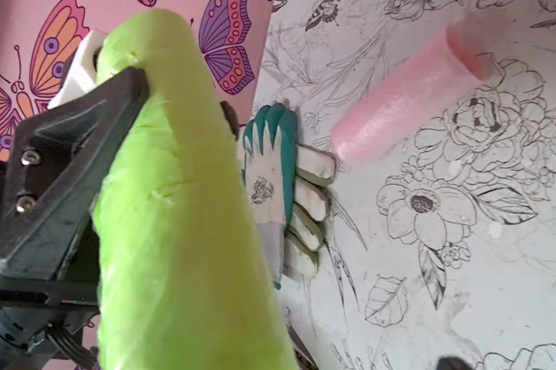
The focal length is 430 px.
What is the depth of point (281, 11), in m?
0.649
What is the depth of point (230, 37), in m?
0.728
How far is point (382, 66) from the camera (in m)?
0.453
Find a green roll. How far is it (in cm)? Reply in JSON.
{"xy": [187, 230], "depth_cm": 12.1}
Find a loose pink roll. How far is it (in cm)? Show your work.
Position in the image: (406, 105)
Endpoints: (393, 71), (428, 120)
Size in the image = √((428 - 393)² + (120 - 71)²) = 60 px
True size ≈ 5.0 cm
Depth = focal length · true size / size in the image = 430 · 5.0 / 60 = 35.8 cm
